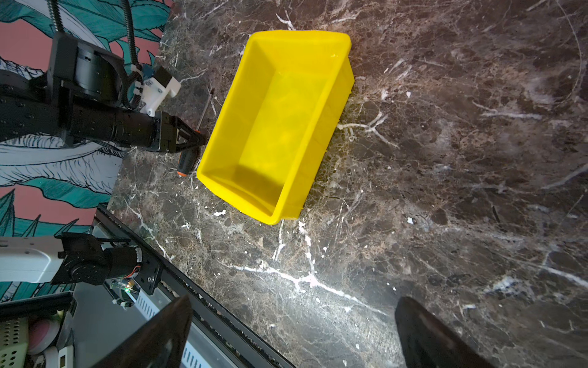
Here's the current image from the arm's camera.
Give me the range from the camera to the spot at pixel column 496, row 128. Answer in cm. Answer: 22.6 centimetres
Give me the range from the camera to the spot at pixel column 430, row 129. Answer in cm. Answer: 25.7 centimetres
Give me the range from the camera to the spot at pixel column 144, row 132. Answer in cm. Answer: 35.8 centimetres
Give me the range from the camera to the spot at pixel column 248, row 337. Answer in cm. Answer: 33.8 centimetres
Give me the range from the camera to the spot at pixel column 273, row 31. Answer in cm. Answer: 31.0 centimetres
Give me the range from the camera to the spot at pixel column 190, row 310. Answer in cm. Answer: 9.6 centimetres
